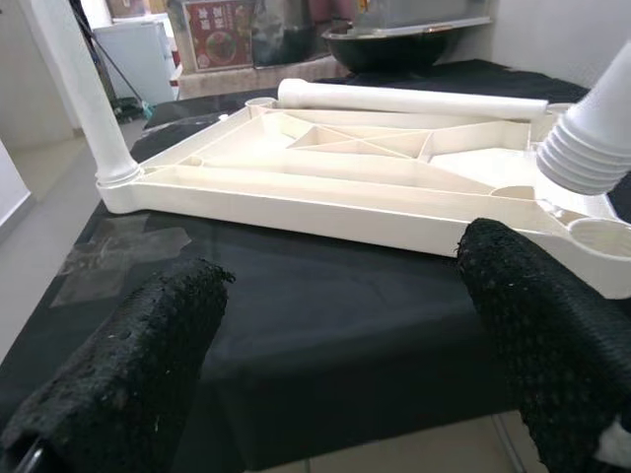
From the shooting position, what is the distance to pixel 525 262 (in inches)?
3.09

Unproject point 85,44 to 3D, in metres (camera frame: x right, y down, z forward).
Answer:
(-0.217, -0.173, 0.359)

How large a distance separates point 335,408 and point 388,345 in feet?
0.195

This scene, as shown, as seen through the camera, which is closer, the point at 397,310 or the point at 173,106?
the point at 397,310

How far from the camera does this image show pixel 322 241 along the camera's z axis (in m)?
0.352

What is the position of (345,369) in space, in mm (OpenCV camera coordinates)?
(14, 87, 264)

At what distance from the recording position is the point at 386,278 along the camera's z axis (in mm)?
310

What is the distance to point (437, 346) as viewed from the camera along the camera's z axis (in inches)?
10.68

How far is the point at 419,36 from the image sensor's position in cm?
86.9

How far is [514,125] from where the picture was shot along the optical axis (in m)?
0.470

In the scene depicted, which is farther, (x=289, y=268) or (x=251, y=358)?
(x=289, y=268)

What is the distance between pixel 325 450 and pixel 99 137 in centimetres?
35.0

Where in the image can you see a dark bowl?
(413, 44)

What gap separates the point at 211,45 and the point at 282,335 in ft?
3.494

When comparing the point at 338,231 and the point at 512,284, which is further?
the point at 338,231

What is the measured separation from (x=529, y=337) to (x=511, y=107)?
0.473 m

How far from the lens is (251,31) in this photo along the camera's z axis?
3.599 ft

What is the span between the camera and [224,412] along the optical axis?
0.261 meters
